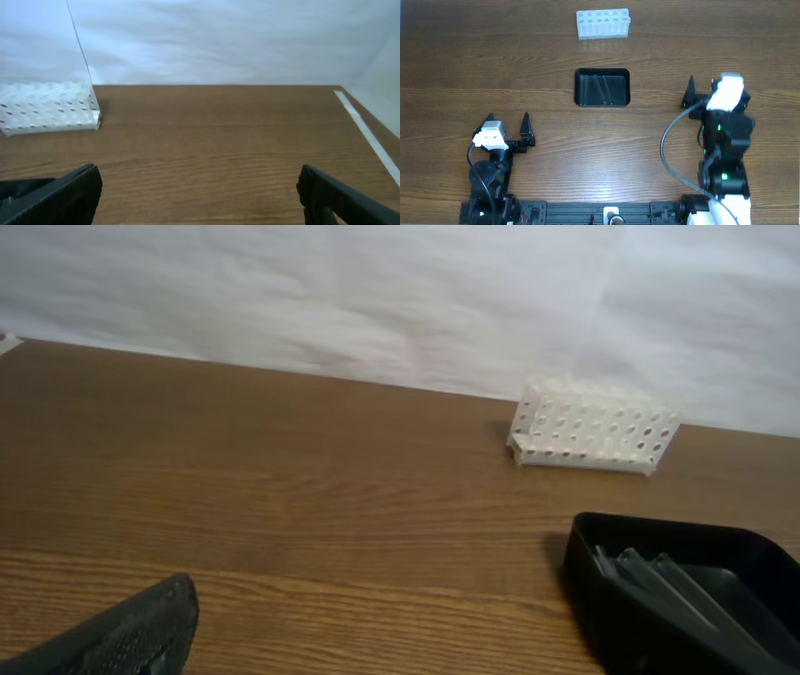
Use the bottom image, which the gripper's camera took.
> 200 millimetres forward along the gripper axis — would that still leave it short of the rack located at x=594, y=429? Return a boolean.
true
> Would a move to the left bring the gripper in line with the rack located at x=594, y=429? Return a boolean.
false
